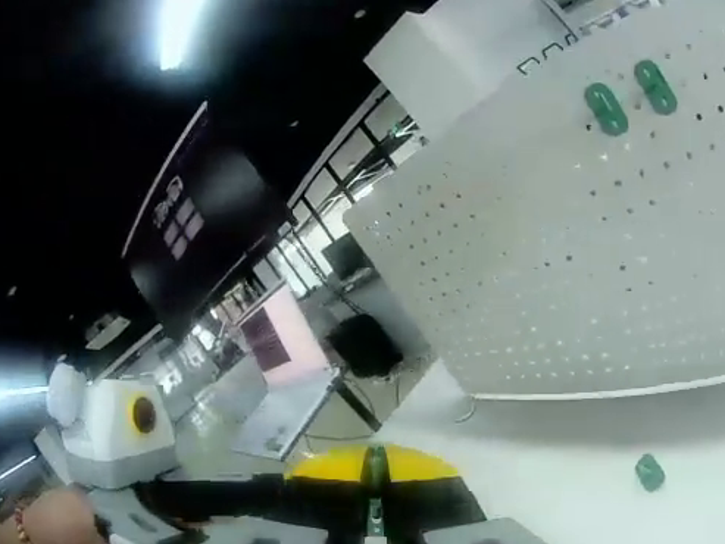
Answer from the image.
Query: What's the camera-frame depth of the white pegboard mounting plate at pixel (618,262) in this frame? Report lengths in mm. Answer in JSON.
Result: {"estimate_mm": 216}
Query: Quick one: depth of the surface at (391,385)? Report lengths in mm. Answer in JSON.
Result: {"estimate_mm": 2515}
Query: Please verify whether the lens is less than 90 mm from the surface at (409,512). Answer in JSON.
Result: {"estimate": true}
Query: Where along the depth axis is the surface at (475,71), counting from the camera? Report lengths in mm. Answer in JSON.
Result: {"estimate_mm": 2104}
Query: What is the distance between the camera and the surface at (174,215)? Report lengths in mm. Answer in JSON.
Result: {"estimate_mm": 642}
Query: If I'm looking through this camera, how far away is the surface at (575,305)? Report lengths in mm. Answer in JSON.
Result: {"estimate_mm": 270}
